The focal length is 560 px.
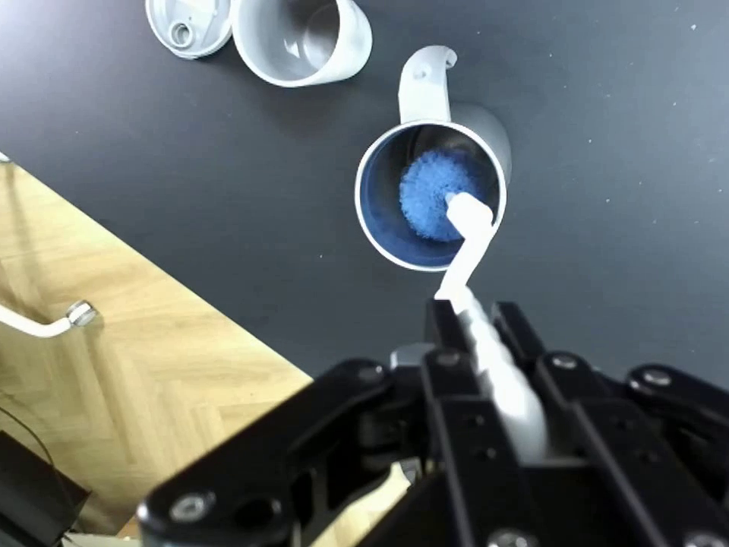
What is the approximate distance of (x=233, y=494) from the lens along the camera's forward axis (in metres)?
0.086

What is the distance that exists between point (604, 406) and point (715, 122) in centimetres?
47.1

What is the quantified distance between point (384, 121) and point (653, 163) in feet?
0.803

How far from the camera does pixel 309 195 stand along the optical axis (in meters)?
0.570

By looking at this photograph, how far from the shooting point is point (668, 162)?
1.595 feet

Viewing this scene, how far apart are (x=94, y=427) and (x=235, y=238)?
1.424 metres

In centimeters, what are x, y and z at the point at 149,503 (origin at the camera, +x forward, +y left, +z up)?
(8.3, 3.2, -3.4)

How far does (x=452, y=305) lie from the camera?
163mm

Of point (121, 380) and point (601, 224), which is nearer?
point (601, 224)

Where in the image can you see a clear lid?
[191, 26]

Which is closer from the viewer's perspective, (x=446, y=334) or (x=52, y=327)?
(x=446, y=334)

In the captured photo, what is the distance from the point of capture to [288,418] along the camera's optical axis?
4.13 inches

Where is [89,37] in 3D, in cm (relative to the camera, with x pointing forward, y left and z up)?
(57.2, 27.8, 23.9)

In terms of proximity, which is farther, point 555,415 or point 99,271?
point 99,271

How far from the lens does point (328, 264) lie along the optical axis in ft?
1.930

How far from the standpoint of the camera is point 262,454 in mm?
95

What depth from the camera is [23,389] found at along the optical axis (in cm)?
175.3

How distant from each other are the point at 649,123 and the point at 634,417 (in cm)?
45.8
